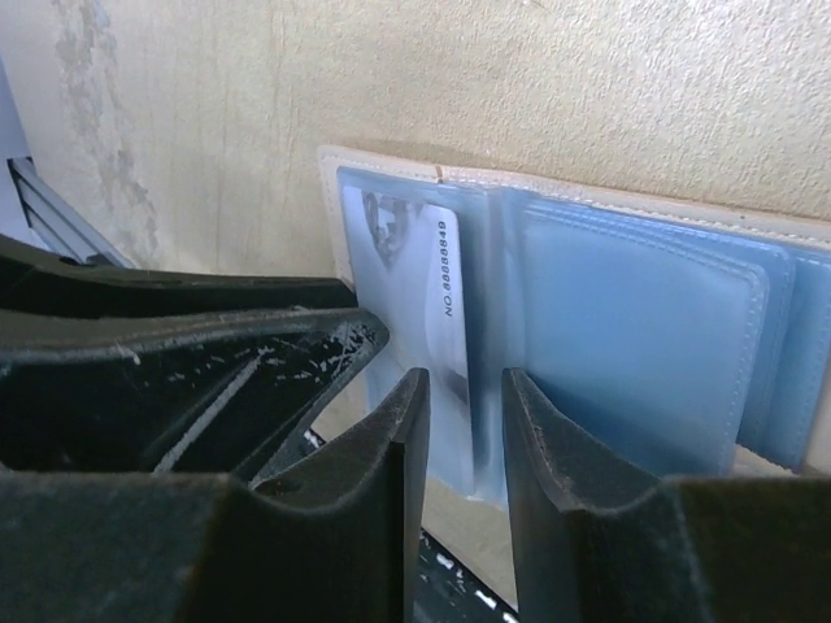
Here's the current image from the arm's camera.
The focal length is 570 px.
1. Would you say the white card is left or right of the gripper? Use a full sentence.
The lateral correction needed for the white card is to the left.
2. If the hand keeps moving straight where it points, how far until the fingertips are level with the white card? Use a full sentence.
In the gripper's forward direction, the gap from the tips to the white card measures 1.4 in.
